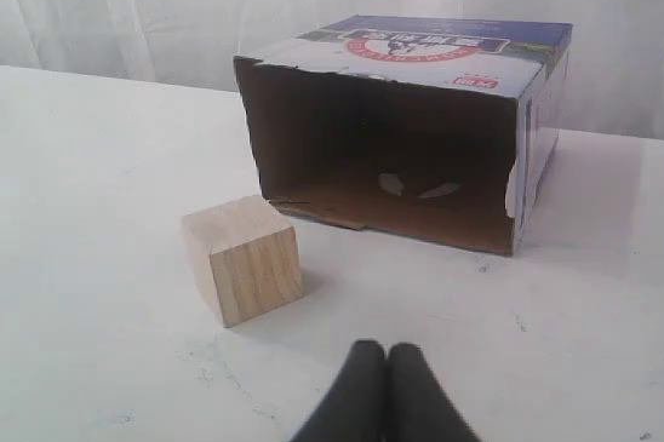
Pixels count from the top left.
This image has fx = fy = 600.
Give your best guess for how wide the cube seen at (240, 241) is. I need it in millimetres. 75 mm
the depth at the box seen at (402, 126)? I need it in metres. 0.687 m
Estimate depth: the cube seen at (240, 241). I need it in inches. 15.3 in
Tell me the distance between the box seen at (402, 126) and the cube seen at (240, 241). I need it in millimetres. 344 mm
